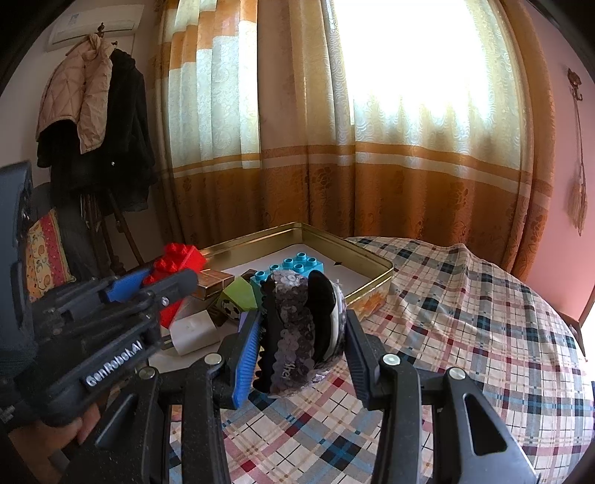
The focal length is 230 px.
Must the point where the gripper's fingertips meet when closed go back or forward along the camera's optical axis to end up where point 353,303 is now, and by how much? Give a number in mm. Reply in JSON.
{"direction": "forward", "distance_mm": 84}

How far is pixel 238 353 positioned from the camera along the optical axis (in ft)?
0.26

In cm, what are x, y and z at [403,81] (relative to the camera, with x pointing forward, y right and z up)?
(45.5, 29.1, 49.4)

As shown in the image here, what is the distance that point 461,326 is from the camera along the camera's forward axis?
8.39 inches

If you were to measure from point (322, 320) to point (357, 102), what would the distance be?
26.50 inches

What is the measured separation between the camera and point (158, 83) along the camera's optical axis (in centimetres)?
96.7

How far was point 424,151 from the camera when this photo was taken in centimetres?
51.4

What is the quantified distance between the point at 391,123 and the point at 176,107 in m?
1.22

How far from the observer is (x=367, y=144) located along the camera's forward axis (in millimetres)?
587

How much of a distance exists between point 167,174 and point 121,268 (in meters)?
0.68

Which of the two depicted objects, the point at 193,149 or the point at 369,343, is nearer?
the point at 369,343

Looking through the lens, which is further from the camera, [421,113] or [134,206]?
[134,206]

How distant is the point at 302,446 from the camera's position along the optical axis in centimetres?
12.5

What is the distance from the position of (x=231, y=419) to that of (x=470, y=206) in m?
0.70

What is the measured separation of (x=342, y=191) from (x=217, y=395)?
697 mm

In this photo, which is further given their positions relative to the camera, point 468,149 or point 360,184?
point 360,184

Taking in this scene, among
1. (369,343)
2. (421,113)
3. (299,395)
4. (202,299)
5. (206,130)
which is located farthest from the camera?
(206,130)

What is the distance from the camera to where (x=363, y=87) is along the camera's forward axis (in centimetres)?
51.6

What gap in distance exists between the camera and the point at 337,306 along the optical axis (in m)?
0.10

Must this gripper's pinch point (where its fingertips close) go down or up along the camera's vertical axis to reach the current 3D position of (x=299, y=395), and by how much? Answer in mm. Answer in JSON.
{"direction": "down", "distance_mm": 81}

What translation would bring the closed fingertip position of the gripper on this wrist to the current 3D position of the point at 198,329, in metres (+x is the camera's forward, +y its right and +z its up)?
(0.068, -0.100, -0.033)

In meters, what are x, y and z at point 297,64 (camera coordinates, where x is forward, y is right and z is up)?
(0.559, -0.010, 0.638)

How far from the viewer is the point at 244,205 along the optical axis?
970 millimetres

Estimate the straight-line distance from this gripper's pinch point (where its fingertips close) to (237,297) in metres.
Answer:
0.11

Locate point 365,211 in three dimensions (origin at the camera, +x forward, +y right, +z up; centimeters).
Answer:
(67.8, 20.2, 13.9)

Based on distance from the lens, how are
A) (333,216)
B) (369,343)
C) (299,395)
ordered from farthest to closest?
(333,216)
(299,395)
(369,343)

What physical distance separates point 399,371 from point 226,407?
5.9cm
